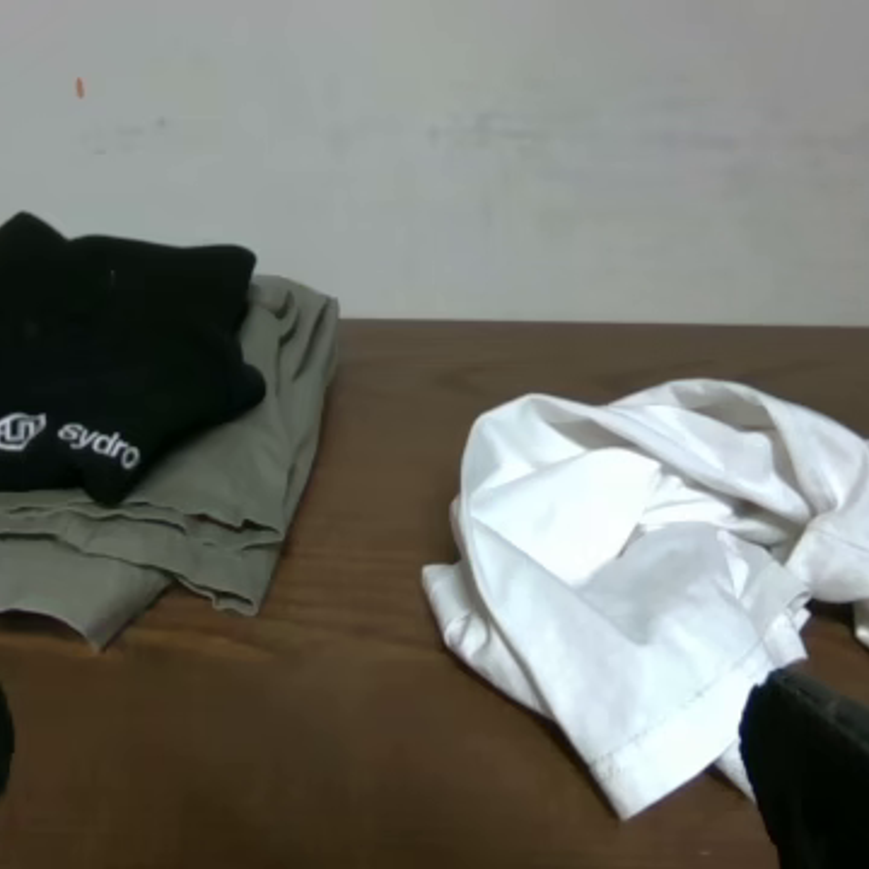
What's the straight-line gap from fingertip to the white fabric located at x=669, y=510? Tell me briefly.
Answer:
Distance is 28.7 cm.
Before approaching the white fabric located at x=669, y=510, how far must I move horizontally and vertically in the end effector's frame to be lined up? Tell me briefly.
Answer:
Go 12.9 cm to the right and 11.2 cm down.
